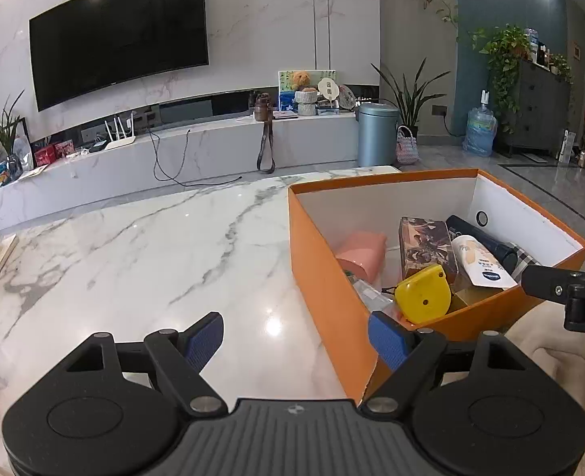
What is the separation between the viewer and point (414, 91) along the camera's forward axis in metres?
1.763

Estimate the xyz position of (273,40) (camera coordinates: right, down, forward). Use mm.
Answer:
(-120, -1224, 1579)

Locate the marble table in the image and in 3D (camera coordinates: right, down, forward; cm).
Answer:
(153,258), at (-20.4, 2.9, 40.9)

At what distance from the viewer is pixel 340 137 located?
1783mm

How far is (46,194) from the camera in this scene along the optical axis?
143.8cm

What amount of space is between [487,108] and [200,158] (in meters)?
2.311

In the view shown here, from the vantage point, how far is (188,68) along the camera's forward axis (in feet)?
5.081

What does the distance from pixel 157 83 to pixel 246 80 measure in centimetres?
56.1

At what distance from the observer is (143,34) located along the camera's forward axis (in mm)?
1281

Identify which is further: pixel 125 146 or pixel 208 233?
pixel 125 146

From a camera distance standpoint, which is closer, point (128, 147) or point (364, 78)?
point (128, 147)

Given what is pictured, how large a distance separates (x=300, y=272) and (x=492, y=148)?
9.053 feet

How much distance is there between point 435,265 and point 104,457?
0.275 metres

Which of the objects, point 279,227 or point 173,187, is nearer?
point 279,227

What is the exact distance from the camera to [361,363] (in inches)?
7.09

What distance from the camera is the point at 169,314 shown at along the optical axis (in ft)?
1.042

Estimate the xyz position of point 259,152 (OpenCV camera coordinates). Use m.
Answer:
(-0.197, -0.500, 1.716)

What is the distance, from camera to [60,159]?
1.491 metres

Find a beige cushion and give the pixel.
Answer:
(556, 359)
